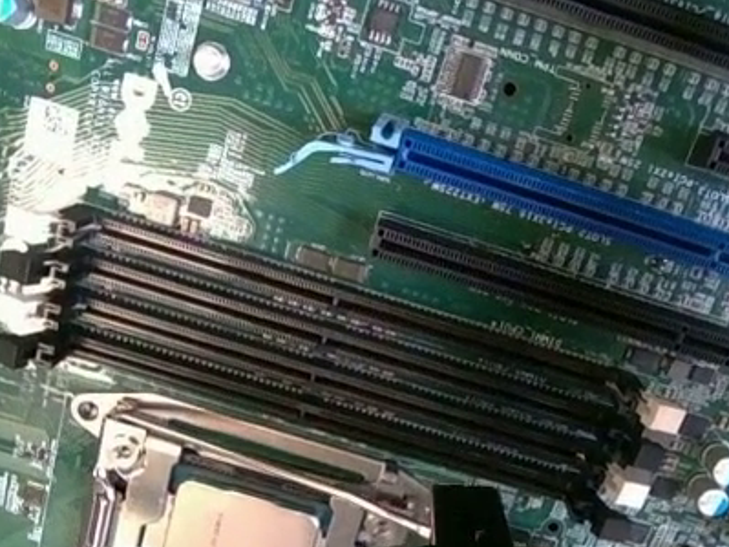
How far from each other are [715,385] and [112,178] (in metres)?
0.15

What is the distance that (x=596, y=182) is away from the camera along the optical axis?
0.17 meters

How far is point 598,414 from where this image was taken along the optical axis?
17.2cm

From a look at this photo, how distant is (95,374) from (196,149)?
64 mm

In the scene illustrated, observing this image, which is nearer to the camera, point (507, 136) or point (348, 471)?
point (507, 136)

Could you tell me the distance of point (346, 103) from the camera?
0.17 m

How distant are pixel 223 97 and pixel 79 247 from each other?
50 mm

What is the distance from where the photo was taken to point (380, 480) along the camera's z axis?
0.595 feet

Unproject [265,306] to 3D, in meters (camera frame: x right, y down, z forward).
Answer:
(-0.023, 0.008, 0.175)

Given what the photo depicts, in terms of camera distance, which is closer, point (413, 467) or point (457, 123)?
point (457, 123)

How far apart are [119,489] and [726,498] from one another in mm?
157

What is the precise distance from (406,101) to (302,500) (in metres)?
0.10

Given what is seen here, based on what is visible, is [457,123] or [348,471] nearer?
[457,123]

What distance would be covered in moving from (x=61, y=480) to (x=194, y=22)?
0.403 feet

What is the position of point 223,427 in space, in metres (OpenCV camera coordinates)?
(-0.036, 0.039, 0.184)

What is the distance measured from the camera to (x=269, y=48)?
0.16m

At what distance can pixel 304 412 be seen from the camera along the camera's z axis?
7.05 inches

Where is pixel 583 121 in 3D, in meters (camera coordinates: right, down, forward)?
(0.050, -0.034, 0.162)

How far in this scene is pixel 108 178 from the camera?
17.3cm

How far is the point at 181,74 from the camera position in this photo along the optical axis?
0.546 feet

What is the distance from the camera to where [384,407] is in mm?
177
